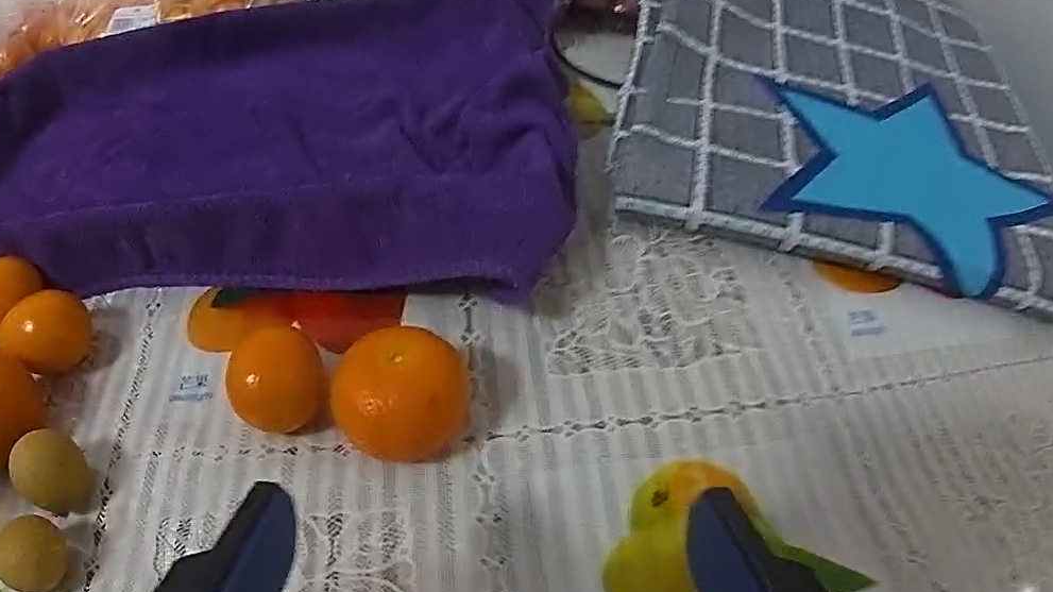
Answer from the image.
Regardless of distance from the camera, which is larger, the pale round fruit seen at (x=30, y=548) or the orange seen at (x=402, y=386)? the orange
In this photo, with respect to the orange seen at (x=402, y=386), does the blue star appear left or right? right
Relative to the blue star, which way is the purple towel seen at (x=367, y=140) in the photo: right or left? left
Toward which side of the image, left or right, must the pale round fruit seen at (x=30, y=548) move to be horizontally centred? right
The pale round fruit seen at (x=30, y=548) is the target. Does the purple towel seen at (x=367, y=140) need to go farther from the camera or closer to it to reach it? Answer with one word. closer
